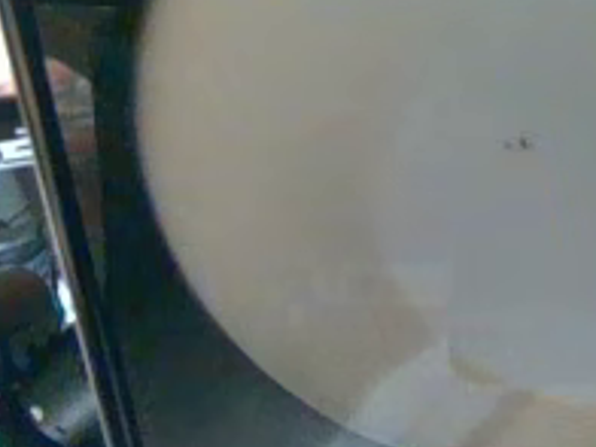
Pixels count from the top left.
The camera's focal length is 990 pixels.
Where along the depth axis is the phone @ [542, 214], counting from the camera?
a) 15.2 centimetres
b) 71.9 centimetres
c) 33.0 centimetres
d) 7.0 centimetres
Answer:
d
Where along the depth axis is point [567, 387], counting from the camera?
a) 34.0 centimetres
b) 16.1 centimetres
c) 3.6 centimetres
d) 7.6 centimetres
Answer:
d
Where along the depth axis is point [521, 323], counting from the camera?
a) 4.7 centimetres
b) 3.0 centimetres
c) 11.8 centimetres
d) 7.4 centimetres
Answer:
d
Where along the depth axis is point [536, 190], counting from the camera?
a) 4.1 centimetres
b) 6.9 centimetres
Answer:
b
Where along the depth axis is point [369, 436], counting from the camera?
a) 16.5 centimetres
b) 8.4 centimetres
Answer:
b
Where along the depth axis is point [44, 92], counting from the camera?
a) 3.6 centimetres
b) 7.6 centimetres
Answer:
b
Does point [187, 101] sit beyond the 13 centimetres mark from the camera?
a) Yes
b) No
Answer:
b
depth from camera for point [399, 223]
a) 3.6 centimetres
b) 7.3 centimetres
c) 15.0 centimetres
Answer:
b
